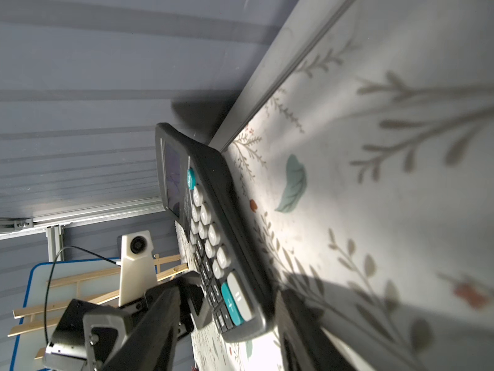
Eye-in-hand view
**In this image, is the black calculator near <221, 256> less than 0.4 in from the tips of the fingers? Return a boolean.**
false

